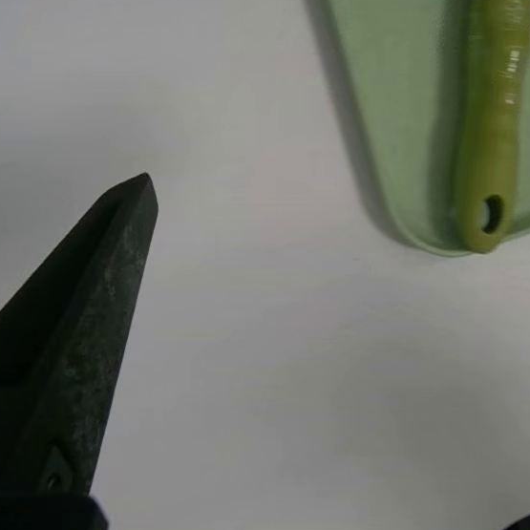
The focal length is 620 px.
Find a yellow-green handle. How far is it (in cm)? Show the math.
Location: (500, 25)
Endpoints: (463, 119), (516, 124)
Size in the image = √((516 − 463)² + (124 − 119)²) = 53 px
Physical size ≈ 2.3 cm
Depth = focal length × physical size / size in the image = 620 × 2.3 / 53 = 26.9 cm
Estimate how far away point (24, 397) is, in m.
0.072
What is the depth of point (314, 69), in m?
0.275
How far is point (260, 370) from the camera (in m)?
0.273
